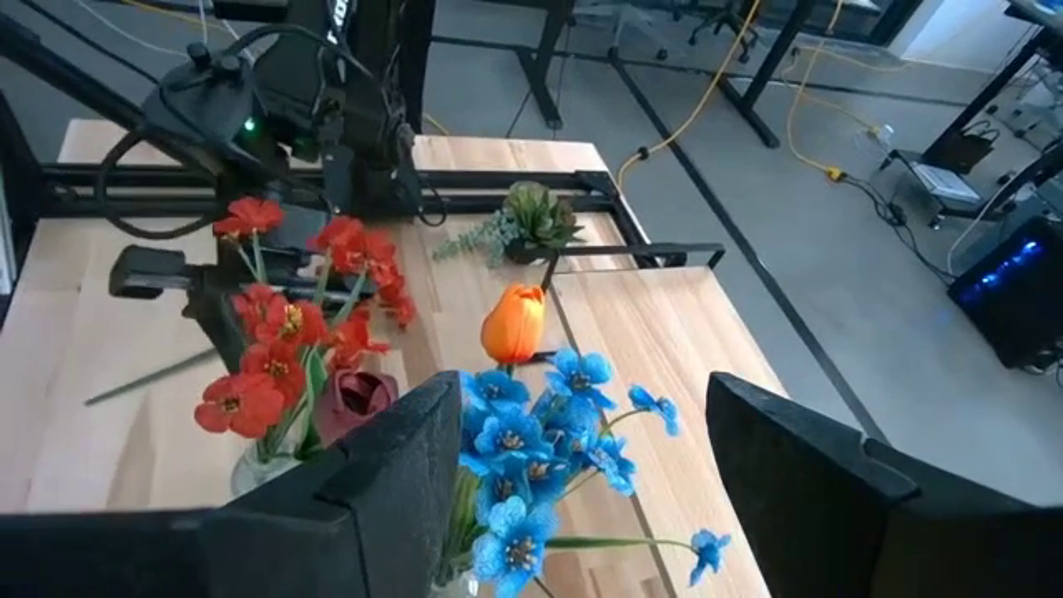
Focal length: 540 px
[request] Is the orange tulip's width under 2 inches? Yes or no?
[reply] Yes.
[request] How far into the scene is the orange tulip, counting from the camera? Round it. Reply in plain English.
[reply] Looks like 11 inches.
